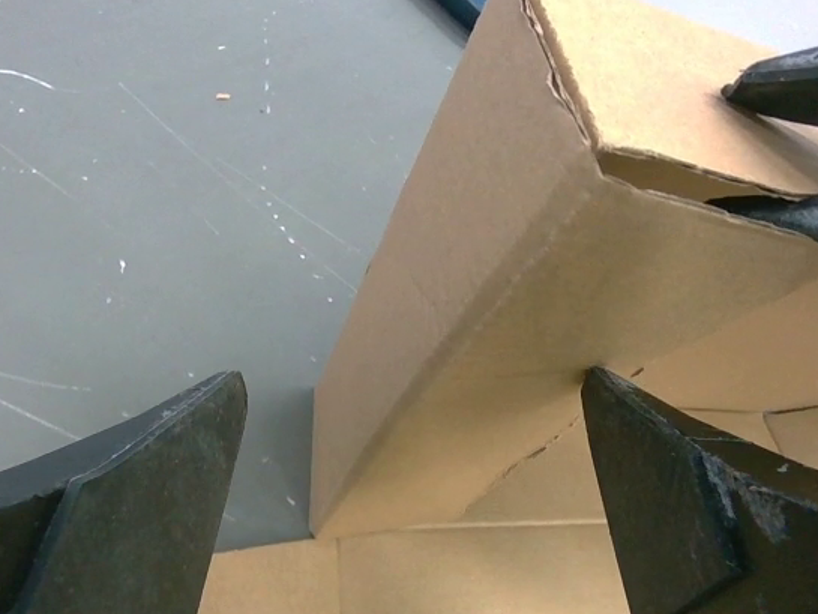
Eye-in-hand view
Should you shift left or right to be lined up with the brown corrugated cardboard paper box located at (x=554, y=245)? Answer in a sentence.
I'd say right.
